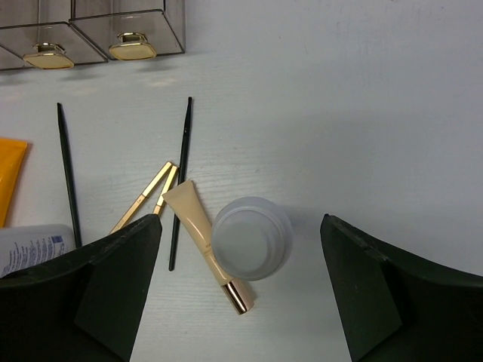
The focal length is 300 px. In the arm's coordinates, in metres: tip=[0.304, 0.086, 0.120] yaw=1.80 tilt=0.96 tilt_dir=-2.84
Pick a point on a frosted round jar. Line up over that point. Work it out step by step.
Frosted round jar: at (251, 237)
Where the gripper would land: (238, 221)
Offset right in the picture ~ 0.009 m
Offset up in the picture ~ -0.005 m
Picture right, in the arm's axes = (cos(yaw), sin(yaw)) = (cos(1.80), sin(1.80)) = (-0.227, 0.974)
Picture up, in the arm's axes = (-sin(yaw), cos(yaw)) = (-0.974, -0.227)
Move = offset right * picture right + offset up * picture up = 0.009 * (-0.227, 0.974) + (-0.005) * (-0.974, -0.227) = (0.003, 0.010) m
Goal = tip + move = (0.304, 0.086) + (0.003, 0.010) = (0.307, 0.096) m
Length of the move = sqrt(0.003**2 + 0.010**2) = 0.010 m
Lined up already (within 0.02 m)? 0.010 < 0.02, so yes
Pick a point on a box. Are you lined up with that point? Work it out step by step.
Box: at (128, 34)
Where the gripper would land: (238, 221)
Offset right in the picture ~ -0.104 m
Offset up in the picture ~ 0.158 m
Picture right, in the arm's axes = (cos(yaw), sin(yaw)) = (cos(1.80), sin(1.80)) = (-0.227, 0.974)
Picture up, in the arm's axes = (-sin(yaw), cos(yaw)) = (-0.974, -0.227)
Move = offset right * picture right + offset up * picture up = -0.104 * (-0.227, 0.974) + 0.158 * (-0.974, -0.227) = (-0.130, -0.137) m
Goal = tip + move = (0.304, 0.086) + (-0.130, -0.137) = (0.174, -0.051) m
Length of the move = sqrt((-0.130)**2 + (-0.137)**2) = 0.189 m
Lined up (within 0.02 m)? 0.189 >= 0.02, so no
